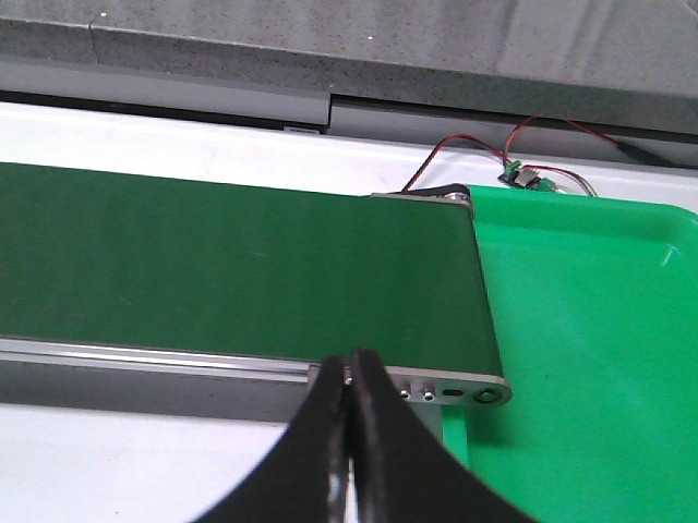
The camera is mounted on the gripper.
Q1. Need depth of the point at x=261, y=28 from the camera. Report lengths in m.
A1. 0.527 meters

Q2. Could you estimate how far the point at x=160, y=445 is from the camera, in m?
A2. 0.323 meters

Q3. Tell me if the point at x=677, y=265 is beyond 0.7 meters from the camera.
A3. nope

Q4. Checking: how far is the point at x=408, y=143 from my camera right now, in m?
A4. 0.576 meters

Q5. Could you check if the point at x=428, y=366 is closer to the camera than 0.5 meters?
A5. yep

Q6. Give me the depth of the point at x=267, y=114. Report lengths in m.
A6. 0.567 meters

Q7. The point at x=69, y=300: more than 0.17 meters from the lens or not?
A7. yep

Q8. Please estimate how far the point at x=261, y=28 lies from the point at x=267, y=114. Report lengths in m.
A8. 0.084 meters

